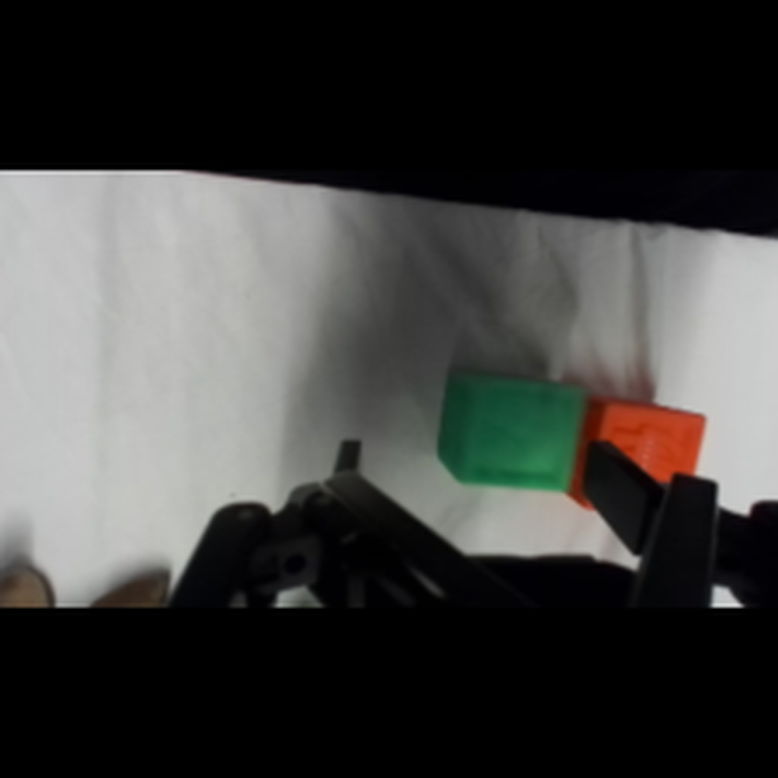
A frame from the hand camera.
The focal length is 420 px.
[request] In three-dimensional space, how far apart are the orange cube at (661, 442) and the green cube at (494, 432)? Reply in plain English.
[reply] The vector from the orange cube at (661, 442) to the green cube at (494, 432) has a length of 8.6 centimeters.
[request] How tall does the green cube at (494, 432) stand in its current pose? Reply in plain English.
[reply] As it sits, the green cube at (494, 432) is 4.1 centimeters tall.
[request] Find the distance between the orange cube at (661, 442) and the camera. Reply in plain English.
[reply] The orange cube at (661, 442) is at a depth of 21.6 centimeters.
